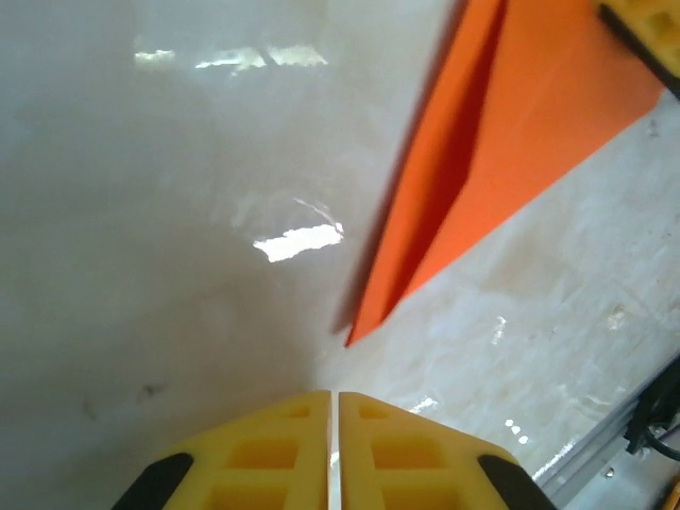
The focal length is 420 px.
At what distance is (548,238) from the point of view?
135mm

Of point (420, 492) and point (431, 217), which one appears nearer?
point (420, 492)

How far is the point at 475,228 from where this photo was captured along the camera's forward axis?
0.109 meters

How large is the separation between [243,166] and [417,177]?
39 millimetres

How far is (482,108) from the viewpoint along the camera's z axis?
3.66 inches

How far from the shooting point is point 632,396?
11.93 inches

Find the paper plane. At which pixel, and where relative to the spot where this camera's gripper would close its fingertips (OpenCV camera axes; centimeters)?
(510, 128), offset (4.2, -6.6, 0.8)

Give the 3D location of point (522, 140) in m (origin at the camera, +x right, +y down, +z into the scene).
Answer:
(0.048, -0.030, 0.106)

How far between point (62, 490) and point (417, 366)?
0.281ft

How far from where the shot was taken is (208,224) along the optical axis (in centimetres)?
6.7

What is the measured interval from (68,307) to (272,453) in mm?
40

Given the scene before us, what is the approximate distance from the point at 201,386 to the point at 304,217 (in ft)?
0.123

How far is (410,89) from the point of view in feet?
0.262

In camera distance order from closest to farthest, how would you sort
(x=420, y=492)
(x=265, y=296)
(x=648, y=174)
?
(x=420, y=492)
(x=265, y=296)
(x=648, y=174)

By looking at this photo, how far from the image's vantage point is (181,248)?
6.6 centimetres

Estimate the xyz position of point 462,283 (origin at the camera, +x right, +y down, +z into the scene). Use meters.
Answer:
(0.036, 0.007, 0.116)

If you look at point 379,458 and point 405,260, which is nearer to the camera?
point 379,458

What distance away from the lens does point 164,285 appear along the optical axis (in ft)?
0.220
